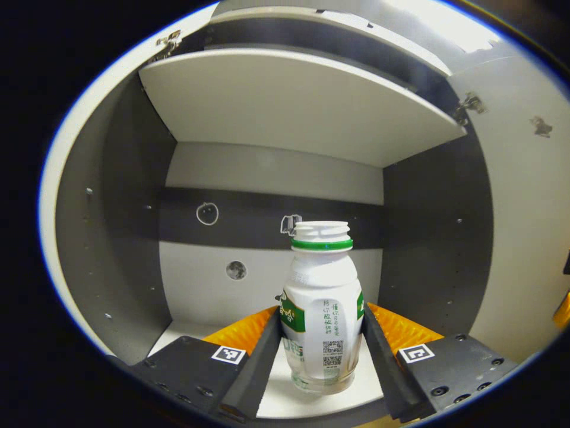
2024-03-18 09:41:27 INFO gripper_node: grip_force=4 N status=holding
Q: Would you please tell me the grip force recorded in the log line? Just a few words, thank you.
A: 4 N
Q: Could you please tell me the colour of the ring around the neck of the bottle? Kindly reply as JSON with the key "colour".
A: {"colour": "green"}
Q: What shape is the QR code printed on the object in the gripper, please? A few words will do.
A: Roughly square
Q: Compute the depth of the white bottle at (322, 309) in camera coordinates. Give it in cm.
A: about 9.2 cm
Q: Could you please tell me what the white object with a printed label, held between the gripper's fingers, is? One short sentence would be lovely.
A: It is a white plastic bottle without a cap.
